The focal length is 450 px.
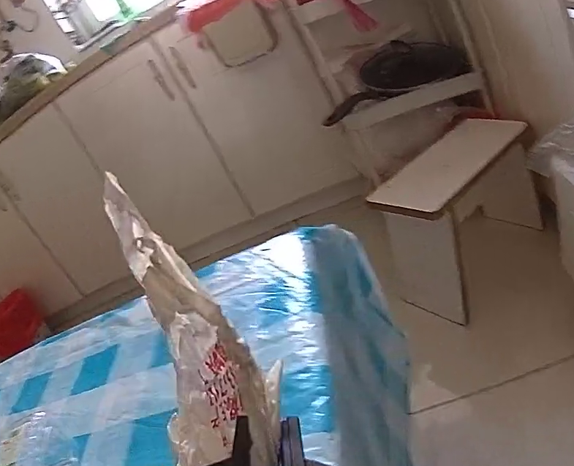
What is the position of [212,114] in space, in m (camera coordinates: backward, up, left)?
(-1.268, 0.349, 0.210)

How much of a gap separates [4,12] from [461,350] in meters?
2.070

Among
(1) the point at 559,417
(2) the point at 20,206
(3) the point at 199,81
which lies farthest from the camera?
(2) the point at 20,206

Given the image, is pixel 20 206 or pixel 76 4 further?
pixel 76 4

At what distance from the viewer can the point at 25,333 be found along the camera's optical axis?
1407mm

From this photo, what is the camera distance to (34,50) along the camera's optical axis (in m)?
1.600

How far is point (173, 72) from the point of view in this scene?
120.5 cm

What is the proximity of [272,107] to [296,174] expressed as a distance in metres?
0.220

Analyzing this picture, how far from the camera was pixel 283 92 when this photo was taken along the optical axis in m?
1.230

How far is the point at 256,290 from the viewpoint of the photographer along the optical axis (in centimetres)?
39.5

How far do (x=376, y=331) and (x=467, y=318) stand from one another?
32.4 cm

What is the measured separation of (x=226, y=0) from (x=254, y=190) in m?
0.598

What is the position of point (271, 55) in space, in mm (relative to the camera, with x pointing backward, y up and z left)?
(-1178, 495, 37)

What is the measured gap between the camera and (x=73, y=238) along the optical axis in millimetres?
1456

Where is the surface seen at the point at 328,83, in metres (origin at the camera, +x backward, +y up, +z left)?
(-1.199, 0.419, -0.115)

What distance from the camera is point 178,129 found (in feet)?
4.224

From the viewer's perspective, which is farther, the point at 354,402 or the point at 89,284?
the point at 89,284

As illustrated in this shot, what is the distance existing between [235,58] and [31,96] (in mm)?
685

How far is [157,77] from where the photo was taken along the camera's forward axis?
1210 millimetres

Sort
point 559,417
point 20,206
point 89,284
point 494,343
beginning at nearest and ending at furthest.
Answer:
1. point 559,417
2. point 494,343
3. point 20,206
4. point 89,284

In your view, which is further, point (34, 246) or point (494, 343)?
point (34, 246)

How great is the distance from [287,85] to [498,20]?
0.620 m

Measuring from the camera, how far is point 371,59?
1.085 metres
